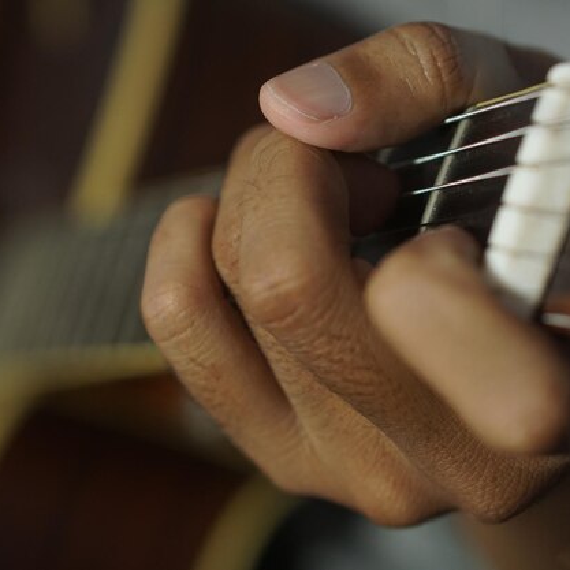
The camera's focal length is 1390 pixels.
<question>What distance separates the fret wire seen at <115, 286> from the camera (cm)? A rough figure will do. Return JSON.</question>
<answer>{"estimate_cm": 53}</answer>
